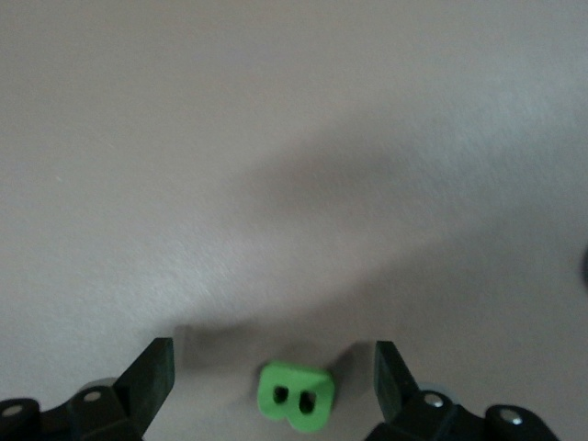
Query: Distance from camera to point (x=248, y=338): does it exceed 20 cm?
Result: No
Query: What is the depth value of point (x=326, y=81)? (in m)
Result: It's about 0.16 m away.
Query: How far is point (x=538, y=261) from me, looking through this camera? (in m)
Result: 0.15 m from the camera.
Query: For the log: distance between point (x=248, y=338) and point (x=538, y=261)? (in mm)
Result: It's about 131 mm.
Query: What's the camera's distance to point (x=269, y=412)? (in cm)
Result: Depth: 15 cm.
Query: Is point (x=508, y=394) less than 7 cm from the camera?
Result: No
